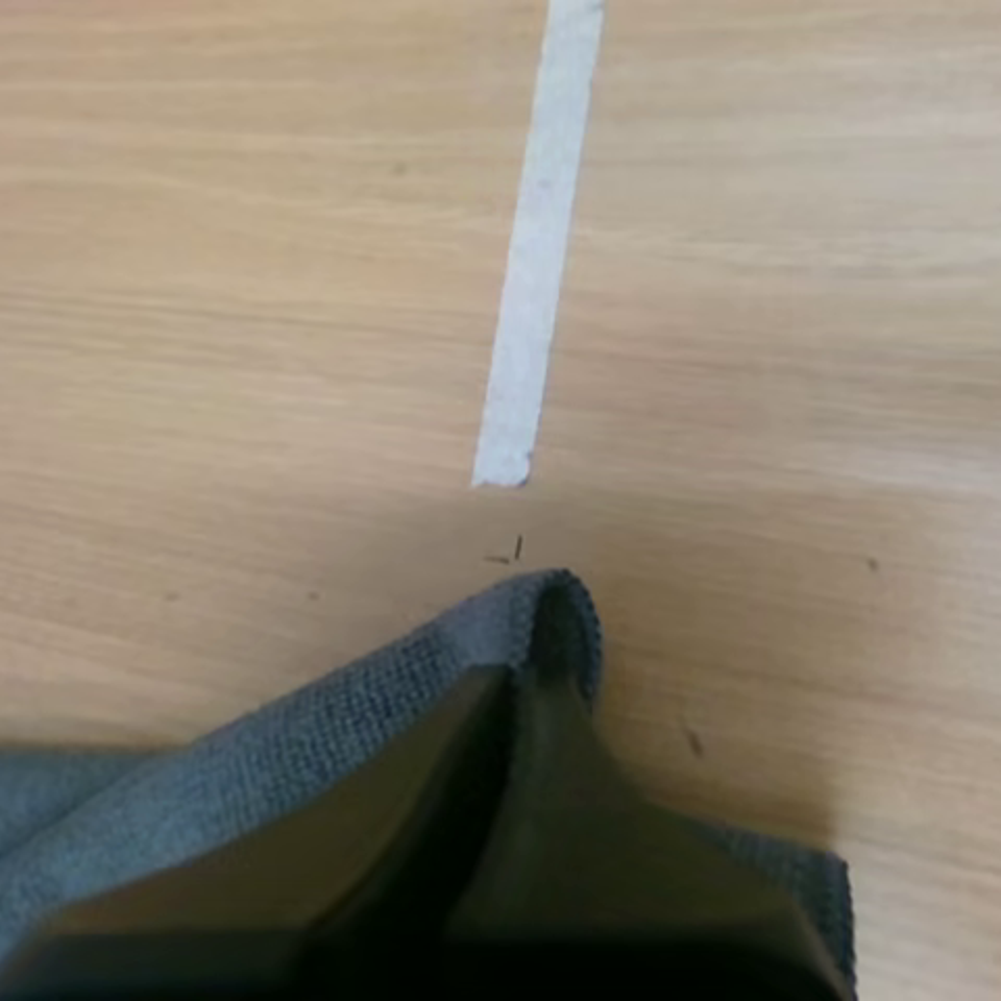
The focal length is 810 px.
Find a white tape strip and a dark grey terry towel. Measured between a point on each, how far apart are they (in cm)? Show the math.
White tape strip: at (539, 240), depth ≈ 16.1 cm
Dark grey terry towel: at (34, 833), depth ≈ 17.7 cm
Difference in the image plane ≈ 16.8 cm
Depth difference = 17.7 - 16.1 = 1.6 cm
Straight-line distance = √(difference in the image plane² + depth difference²) = √(16.8² + 1.6²) = 16.9 cm
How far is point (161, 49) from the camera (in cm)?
18.8
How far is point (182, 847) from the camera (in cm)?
14.8
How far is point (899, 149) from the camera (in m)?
0.144
